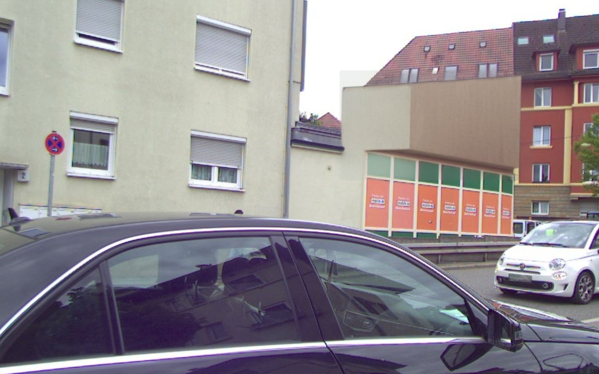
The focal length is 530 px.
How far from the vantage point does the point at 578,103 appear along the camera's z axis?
46564 millimetres

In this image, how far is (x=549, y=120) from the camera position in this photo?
47972 mm

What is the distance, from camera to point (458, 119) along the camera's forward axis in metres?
50.4

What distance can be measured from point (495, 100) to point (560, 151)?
714 cm

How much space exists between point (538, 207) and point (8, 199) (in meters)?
46.0

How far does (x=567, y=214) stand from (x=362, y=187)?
36.6 meters

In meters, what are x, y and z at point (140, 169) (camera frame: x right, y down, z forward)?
(-3.86, -0.40, 12.65)

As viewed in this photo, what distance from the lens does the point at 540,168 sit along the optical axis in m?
52.8

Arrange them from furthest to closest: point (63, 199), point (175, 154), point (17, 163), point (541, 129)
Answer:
point (541, 129)
point (175, 154)
point (63, 199)
point (17, 163)

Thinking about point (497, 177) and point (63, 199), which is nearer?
point (63, 199)

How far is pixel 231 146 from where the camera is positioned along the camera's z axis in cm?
1429

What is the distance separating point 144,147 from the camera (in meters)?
12.8

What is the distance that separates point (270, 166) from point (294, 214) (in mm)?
1562

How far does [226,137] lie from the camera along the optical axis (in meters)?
14.1

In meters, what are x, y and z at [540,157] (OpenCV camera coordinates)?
(21.41, -2.47, 47.90)

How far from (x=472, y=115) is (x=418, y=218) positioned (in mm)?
34749

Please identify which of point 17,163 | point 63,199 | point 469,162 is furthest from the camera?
point 469,162

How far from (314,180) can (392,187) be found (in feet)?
10.4

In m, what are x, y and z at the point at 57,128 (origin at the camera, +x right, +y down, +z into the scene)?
(-5.39, -1.26, 11.60)

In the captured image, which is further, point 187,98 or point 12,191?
point 187,98

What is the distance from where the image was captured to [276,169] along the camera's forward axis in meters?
14.9

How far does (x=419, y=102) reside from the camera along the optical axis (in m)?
51.8

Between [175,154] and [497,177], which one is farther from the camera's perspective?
[497,177]
